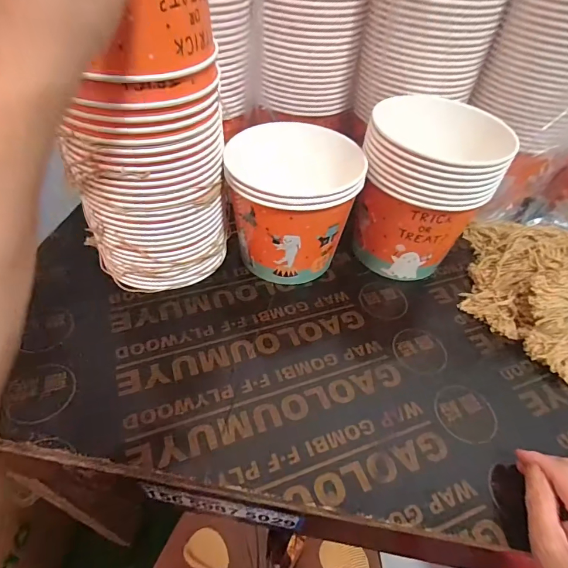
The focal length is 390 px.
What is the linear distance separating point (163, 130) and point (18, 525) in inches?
32.24

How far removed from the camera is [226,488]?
1.119 feet

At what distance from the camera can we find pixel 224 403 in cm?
39.2

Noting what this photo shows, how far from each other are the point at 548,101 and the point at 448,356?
34.0 centimetres

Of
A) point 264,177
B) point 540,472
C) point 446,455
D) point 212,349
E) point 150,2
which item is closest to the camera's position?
point 150,2

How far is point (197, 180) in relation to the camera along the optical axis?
0.419m

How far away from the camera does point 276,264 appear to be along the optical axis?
1.590 ft

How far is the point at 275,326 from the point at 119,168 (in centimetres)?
23.8

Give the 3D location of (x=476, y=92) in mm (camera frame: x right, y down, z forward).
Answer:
(264, -263, 530)

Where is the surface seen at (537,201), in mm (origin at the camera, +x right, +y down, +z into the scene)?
(406, -133, 617)

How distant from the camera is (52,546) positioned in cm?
80.5

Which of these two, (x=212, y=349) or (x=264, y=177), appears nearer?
(x=212, y=349)

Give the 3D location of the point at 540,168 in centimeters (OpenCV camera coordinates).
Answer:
(34.3, -15.5, 51.6)

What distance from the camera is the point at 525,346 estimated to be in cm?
46.3

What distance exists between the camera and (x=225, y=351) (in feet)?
1.423

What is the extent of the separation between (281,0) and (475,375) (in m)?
0.510

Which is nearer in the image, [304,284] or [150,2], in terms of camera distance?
[150,2]

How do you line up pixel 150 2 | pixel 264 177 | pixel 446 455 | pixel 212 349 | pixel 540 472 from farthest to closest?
pixel 264 177, pixel 212 349, pixel 446 455, pixel 540 472, pixel 150 2

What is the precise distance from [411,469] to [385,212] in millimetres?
283

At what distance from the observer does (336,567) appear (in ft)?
1.575

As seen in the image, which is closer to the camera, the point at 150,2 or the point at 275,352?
the point at 150,2

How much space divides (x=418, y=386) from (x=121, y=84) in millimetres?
411

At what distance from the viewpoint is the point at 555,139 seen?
1.648 ft
